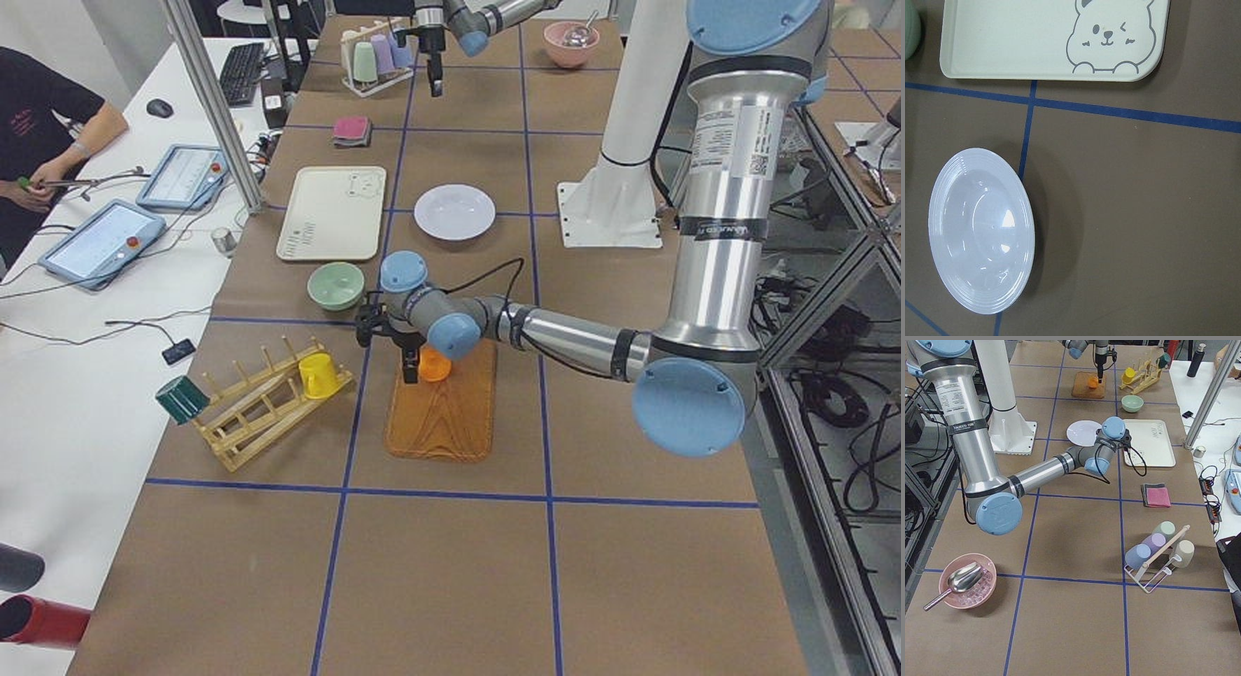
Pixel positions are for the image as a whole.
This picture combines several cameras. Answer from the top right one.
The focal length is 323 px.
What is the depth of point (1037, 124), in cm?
42.1
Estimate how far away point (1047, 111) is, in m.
0.41
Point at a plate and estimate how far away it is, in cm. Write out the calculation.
Location: (980, 231)
Edge pixels: (975, 148), (987, 314)
Size in the image = √((987 − 975)² + (314 − 148)²) = 166 px
Physical size ≈ 22.0 cm
Depth = focal length × physical size ÷ size in the image = 323 × 22.0 ÷ 166 = 42.8 cm
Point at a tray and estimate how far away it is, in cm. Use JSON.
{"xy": [1014, 35], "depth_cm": 43.9}
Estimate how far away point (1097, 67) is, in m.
0.37
